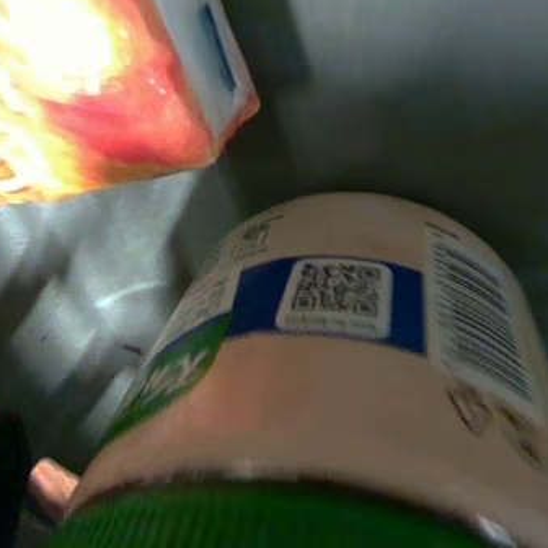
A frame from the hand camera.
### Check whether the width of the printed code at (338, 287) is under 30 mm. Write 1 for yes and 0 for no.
1

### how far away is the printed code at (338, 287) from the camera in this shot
From where the picture was taken, the printed code at (338, 287) is about 73 mm away.

